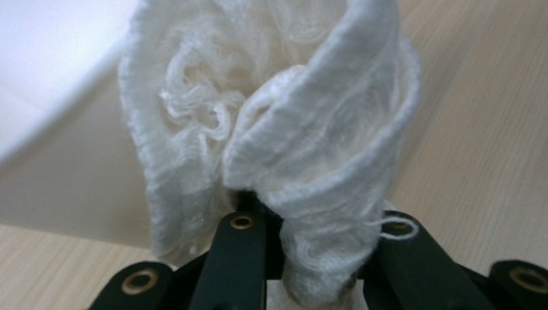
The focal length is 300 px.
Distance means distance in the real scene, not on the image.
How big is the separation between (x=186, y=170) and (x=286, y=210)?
3.1cm

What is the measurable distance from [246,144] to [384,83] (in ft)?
0.103

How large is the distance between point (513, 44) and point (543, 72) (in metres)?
0.028

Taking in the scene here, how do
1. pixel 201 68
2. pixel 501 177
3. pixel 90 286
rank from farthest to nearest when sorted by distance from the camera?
pixel 90 286 → pixel 501 177 → pixel 201 68

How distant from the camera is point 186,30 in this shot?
78mm

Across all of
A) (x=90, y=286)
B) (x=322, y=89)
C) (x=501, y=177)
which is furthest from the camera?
(x=90, y=286)

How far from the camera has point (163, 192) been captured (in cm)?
8.0

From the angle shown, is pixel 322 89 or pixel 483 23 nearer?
pixel 322 89

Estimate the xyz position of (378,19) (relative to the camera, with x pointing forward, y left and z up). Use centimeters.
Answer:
(5.4, -1.9, 2.5)

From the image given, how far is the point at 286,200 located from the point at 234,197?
0.075ft

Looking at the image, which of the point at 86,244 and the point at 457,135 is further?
the point at 86,244

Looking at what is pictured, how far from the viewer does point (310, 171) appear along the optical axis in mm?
65

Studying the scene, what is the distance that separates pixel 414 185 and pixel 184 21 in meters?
0.154

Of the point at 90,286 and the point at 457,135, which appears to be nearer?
the point at 457,135

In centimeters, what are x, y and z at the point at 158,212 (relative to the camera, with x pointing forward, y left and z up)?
(8.3, 3.2, -1.6)

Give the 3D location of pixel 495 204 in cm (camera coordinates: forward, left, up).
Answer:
(15.9, -12.1, -2.7)

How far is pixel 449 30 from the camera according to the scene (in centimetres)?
21.1

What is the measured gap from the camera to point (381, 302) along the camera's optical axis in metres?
0.064

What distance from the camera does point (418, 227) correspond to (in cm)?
7.2

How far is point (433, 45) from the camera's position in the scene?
0.210 meters

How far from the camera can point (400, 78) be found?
63 millimetres

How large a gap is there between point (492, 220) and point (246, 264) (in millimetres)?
156

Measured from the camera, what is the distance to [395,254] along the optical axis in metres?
0.062
